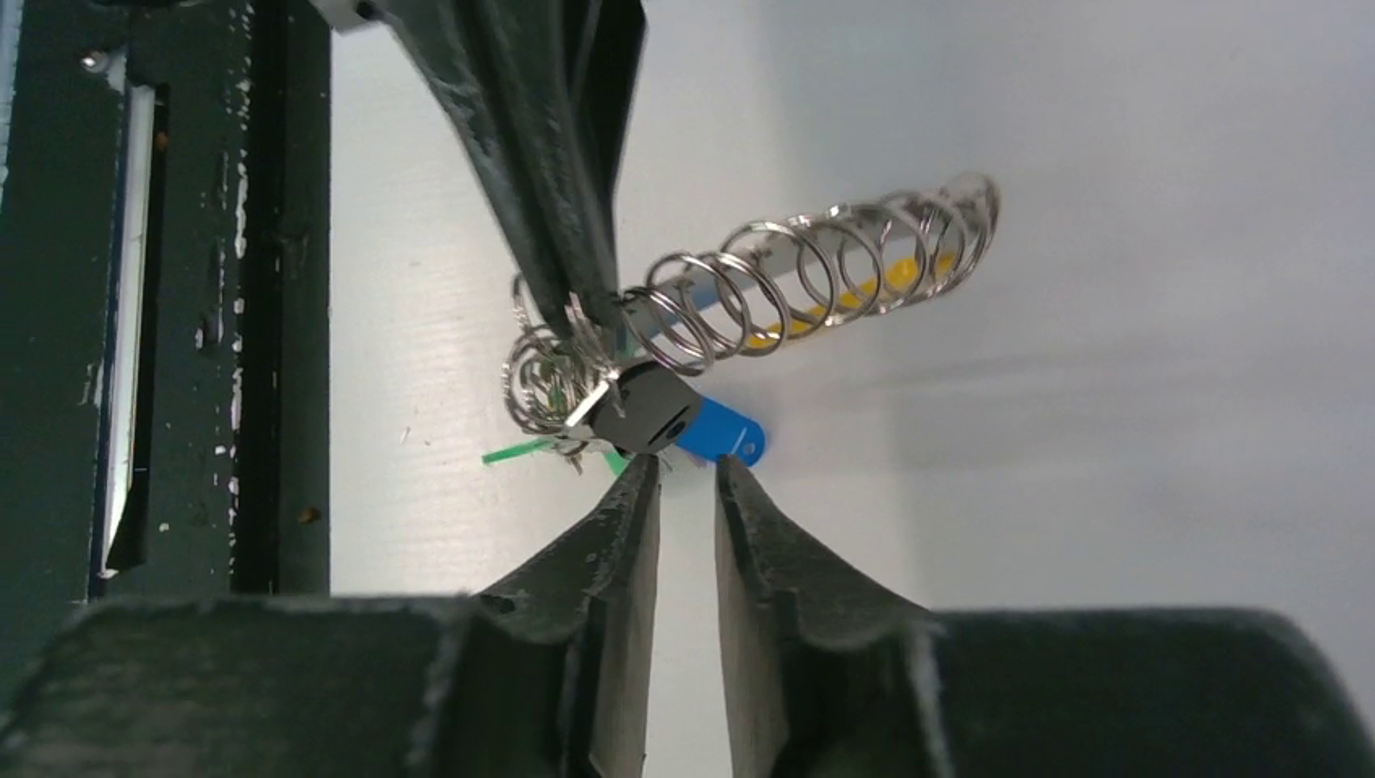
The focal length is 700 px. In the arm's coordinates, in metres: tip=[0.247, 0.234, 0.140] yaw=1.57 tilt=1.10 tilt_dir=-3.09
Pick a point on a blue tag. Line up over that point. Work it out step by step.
Blue tag: pixel (723, 433)
Going straight down, the gripper lands at: (723, 499)
Offset right in the picture ≈ 0.002 m
Offset up in the picture ≈ 0.024 m
Picture right, in the arm's axes = (cos(yaw), sin(yaw)) = (cos(1.57), sin(1.57)) = (0.001, 1.000)
Picture up, in the arm's axes = (-sin(yaw), cos(yaw)) = (-1.000, 0.001)
Move = offset right × picture right + offset up × picture up = 0.002 × (0.001, 1.000) + 0.024 × (-1.000, 0.001) = (-0.024, 0.002) m
Goal = tip + move = (0.247, 0.234) + (-0.024, 0.002) = (0.223, 0.236) m
Length of the move = √((-0.024)² + 0.002²) = 0.024 m
Lined up before moving (within 0.02 m)? 0.024 ≥ 0.02, so no
